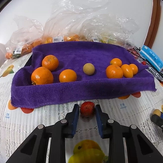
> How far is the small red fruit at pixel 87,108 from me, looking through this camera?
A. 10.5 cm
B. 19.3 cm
A. 10.5 cm
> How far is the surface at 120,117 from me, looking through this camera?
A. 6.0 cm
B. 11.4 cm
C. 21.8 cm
B. 11.4 cm
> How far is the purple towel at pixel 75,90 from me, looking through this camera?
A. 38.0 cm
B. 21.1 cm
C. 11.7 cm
C. 11.7 cm
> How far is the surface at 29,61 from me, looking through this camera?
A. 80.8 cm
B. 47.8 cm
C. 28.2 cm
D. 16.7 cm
D. 16.7 cm
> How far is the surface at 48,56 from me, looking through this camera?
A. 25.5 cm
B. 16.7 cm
B. 16.7 cm
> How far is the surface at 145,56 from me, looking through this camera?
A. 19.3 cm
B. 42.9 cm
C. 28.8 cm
C. 28.8 cm
